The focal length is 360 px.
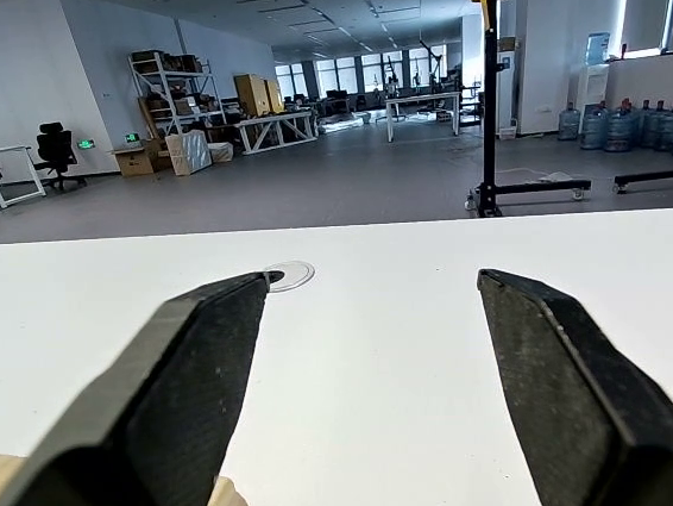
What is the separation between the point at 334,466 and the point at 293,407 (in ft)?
0.141

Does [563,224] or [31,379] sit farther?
[563,224]

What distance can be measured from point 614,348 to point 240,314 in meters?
0.073

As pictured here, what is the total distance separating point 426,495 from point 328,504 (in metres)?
0.040

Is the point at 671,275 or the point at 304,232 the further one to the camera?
the point at 304,232

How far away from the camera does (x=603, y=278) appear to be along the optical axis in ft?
0.853

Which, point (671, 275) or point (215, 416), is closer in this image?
point (215, 416)

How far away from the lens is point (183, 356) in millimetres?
62

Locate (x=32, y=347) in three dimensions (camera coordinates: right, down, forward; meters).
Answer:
(-0.235, 0.073, 0.296)

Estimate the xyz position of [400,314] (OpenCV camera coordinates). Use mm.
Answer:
(46, 45, 257)

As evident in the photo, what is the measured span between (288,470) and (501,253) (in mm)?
253

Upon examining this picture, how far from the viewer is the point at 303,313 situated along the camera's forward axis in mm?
279

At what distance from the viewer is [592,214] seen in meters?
0.365

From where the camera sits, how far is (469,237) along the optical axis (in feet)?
1.182

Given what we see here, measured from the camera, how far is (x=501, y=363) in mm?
85

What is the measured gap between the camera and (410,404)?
185mm

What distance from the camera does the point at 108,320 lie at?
1.034 ft
